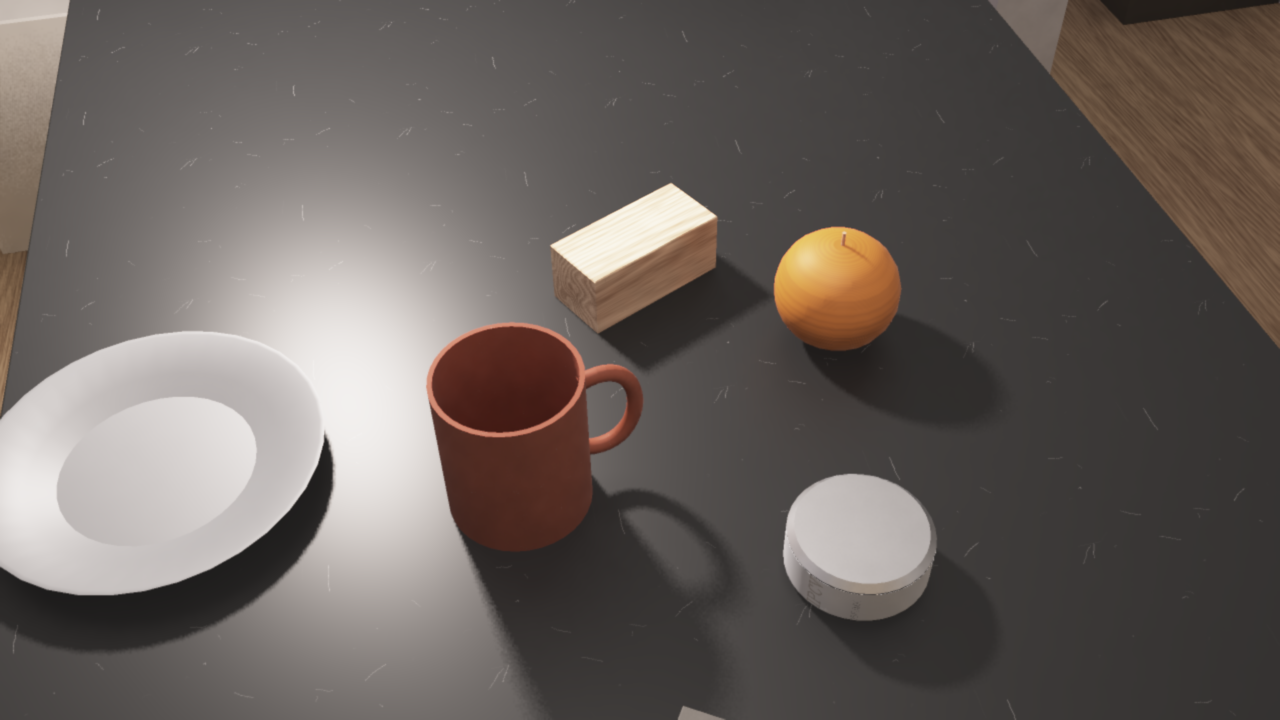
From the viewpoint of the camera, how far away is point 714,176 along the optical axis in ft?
3.32

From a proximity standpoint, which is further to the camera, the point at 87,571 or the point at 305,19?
the point at 305,19

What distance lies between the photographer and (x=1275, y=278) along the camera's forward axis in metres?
2.30

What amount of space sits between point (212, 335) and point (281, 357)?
0.06 meters

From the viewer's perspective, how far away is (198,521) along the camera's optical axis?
0.77 m

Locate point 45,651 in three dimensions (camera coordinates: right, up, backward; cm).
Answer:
(-33.4, -16.4, -71.4)

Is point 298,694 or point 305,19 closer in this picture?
point 298,694

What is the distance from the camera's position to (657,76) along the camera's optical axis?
111.6 cm

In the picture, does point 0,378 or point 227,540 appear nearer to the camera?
point 227,540

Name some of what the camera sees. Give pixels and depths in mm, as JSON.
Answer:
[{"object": "plate", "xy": [153, 461], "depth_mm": 806}, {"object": "mug", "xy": [527, 466], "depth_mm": 705}]

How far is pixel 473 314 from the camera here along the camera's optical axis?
0.90 m

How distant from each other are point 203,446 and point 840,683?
42.5cm

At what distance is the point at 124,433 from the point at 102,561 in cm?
10.7

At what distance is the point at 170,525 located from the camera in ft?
2.53

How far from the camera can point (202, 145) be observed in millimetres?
1053

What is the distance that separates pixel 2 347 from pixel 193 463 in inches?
64.85

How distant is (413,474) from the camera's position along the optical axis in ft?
2.63

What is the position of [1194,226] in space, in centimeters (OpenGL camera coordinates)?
(105.0, 25.3, -240.8)
